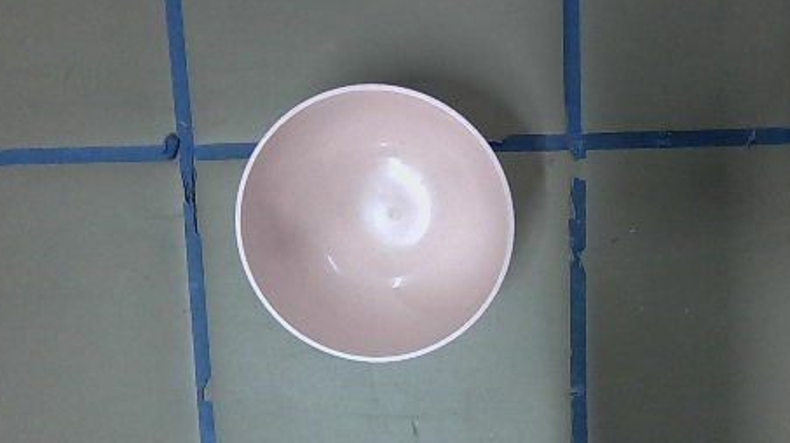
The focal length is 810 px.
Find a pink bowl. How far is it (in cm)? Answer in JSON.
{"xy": [377, 213], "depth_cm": 48.7}
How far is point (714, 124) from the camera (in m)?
0.480
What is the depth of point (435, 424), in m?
0.516
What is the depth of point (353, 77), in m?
0.486
